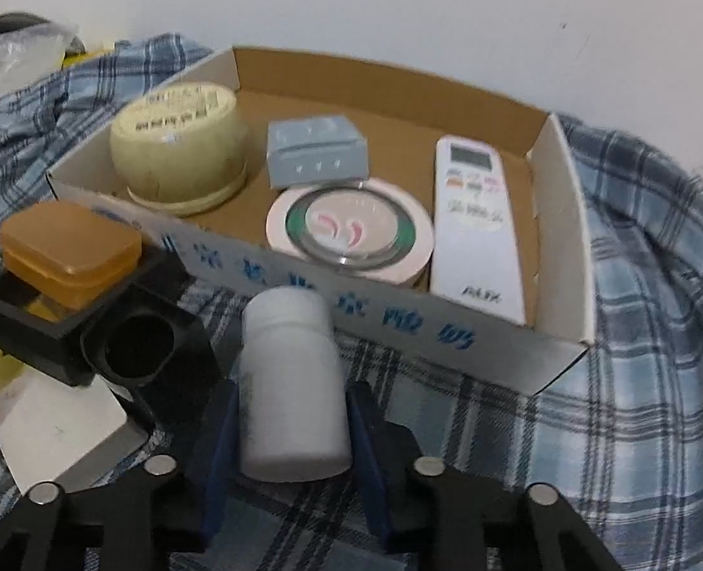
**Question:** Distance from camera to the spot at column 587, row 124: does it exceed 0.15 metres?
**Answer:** yes

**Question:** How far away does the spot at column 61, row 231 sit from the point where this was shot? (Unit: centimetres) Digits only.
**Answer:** 11.9

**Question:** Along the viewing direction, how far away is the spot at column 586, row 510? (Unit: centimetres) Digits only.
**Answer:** 11.1

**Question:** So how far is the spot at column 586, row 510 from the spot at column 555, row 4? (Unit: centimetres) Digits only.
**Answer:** 34.9

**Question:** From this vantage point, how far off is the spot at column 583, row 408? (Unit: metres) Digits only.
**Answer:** 0.138

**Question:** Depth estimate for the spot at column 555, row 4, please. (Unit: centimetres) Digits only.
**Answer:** 23.4

